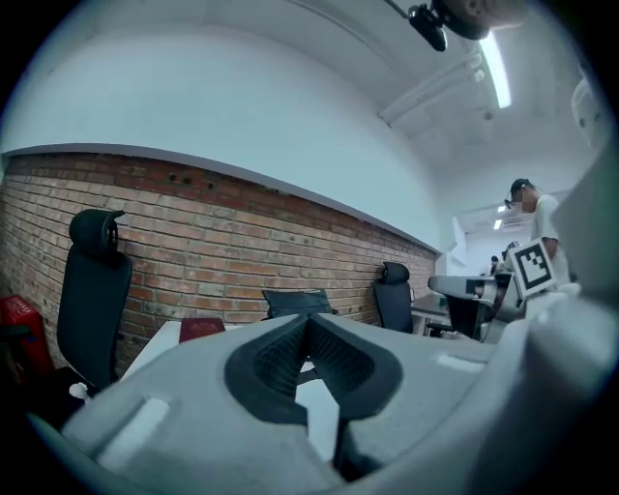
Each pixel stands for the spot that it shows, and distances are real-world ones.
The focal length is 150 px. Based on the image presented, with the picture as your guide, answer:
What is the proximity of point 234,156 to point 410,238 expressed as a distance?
1586 mm

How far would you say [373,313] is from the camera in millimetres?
1054

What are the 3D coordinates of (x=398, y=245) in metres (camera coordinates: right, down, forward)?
(0.902, -0.002, 1.333)

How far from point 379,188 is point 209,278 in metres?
1.205

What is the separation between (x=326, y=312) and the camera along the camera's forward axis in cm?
54.5

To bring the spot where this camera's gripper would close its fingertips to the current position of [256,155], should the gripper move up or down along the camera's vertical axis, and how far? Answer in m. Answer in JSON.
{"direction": "up", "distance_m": 0.443}

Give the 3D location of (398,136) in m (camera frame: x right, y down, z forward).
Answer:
(1.142, -1.386, 1.429)

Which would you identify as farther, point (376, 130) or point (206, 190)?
point (376, 130)

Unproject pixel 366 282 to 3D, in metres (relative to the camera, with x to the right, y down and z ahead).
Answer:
(0.423, 0.280, 1.026)

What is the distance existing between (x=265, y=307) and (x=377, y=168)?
1238 mm

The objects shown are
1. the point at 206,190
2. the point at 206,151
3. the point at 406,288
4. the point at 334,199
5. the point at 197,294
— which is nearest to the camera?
the point at 206,151

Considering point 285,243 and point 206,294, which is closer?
point 206,294

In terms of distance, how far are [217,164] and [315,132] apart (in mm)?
575

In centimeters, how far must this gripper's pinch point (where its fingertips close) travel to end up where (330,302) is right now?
80.6

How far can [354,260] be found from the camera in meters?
0.982

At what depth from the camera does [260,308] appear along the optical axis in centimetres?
64.6

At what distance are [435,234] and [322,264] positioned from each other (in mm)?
1943

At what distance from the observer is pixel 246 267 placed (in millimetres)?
635

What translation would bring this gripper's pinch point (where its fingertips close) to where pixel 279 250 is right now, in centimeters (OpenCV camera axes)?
(-16.0, -2.5, 61.3)

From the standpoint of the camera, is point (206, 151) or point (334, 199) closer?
point (206, 151)

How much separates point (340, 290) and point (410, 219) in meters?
0.996

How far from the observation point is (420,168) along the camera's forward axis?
1.683 meters

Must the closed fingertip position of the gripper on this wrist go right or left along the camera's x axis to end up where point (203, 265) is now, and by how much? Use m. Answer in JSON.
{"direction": "left", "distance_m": 0.460}

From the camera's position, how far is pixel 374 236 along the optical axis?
112.8cm

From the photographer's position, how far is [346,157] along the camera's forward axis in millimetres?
837

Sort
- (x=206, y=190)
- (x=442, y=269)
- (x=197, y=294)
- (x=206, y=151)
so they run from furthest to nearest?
1. (x=442, y=269)
2. (x=206, y=190)
3. (x=197, y=294)
4. (x=206, y=151)

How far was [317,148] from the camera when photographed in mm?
722
